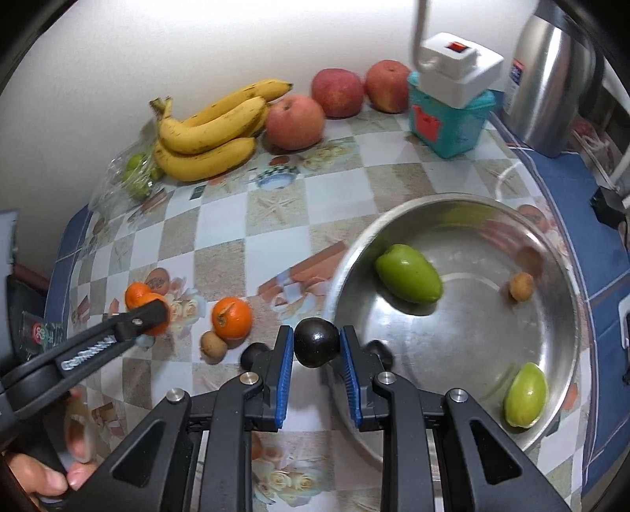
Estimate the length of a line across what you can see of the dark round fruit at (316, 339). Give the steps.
Physical size ≈ 2.8 cm
Endpoints: (316, 317), (316, 368)
Size in pixels = 368 - 317 = 51 px
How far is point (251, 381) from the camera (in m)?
0.077
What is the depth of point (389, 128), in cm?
26.1
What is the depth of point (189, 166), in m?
0.274
